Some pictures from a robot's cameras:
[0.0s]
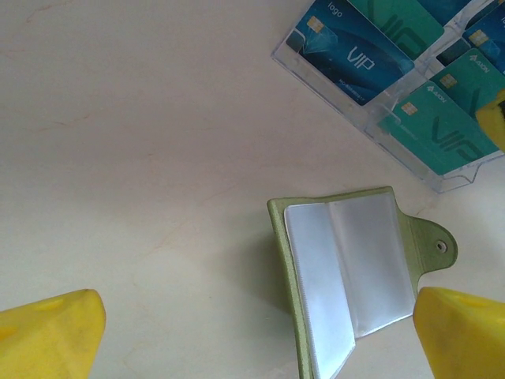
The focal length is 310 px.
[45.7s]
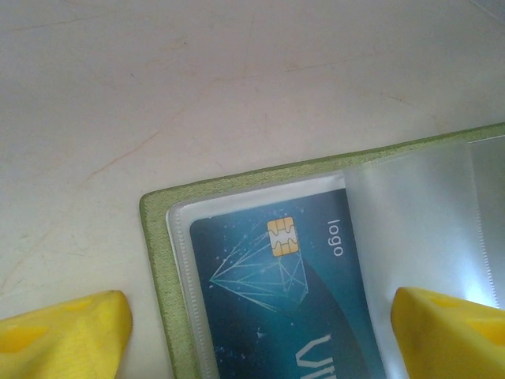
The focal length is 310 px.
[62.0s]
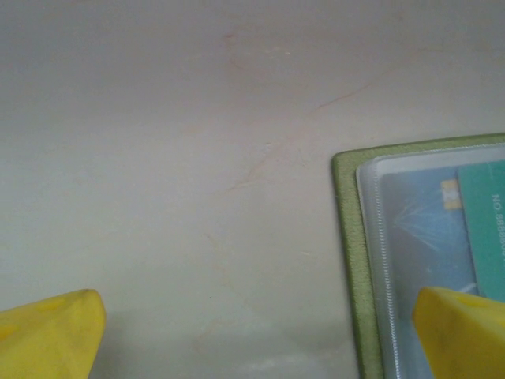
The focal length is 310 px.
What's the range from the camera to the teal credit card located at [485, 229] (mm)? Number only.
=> 112
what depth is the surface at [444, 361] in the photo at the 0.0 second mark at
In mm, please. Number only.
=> 80
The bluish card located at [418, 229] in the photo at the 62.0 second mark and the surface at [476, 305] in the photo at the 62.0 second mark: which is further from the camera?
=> bluish card located at [418, 229] in the photo at the 62.0 second mark
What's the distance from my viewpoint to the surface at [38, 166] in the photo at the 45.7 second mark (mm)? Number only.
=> 91
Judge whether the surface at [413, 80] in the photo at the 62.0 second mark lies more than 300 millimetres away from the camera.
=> No.
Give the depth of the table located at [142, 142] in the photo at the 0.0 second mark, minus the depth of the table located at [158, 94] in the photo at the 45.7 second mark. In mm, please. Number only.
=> 96
